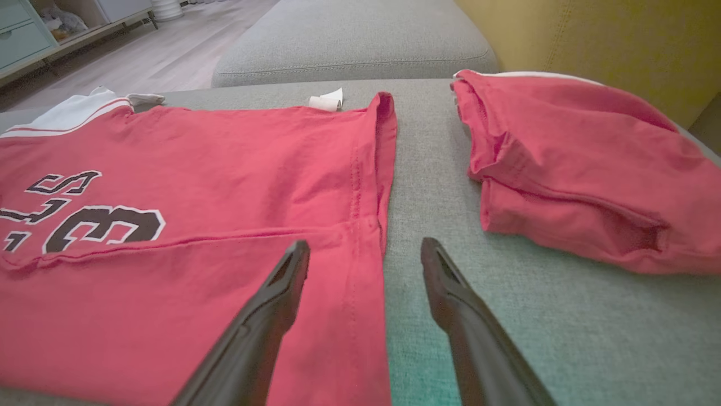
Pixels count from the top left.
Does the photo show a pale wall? no
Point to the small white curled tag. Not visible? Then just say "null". 326,102
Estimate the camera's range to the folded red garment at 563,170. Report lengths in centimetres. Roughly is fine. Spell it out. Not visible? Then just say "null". fourteen centimetres
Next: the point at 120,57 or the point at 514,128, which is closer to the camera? the point at 514,128
